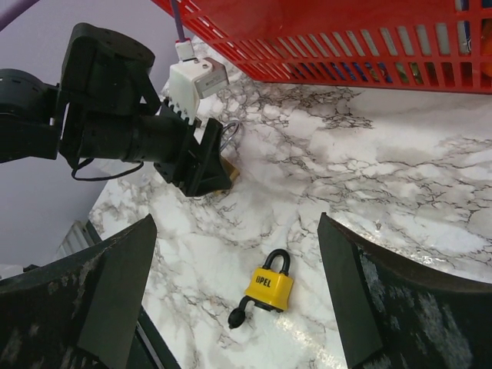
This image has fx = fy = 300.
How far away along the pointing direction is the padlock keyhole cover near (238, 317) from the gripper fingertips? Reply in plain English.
Counting only the direction the gripper points, the padlock keyhole cover near (238, 317) is ahead of the jaw tips by 1.0 in.
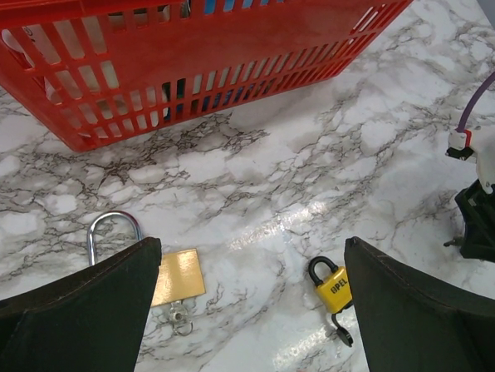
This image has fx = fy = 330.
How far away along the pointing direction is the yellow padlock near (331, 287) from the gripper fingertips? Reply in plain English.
Counting only the direction the gripper points, the yellow padlock near (331, 287) is ahead of the jaw tips by 3.3 in.
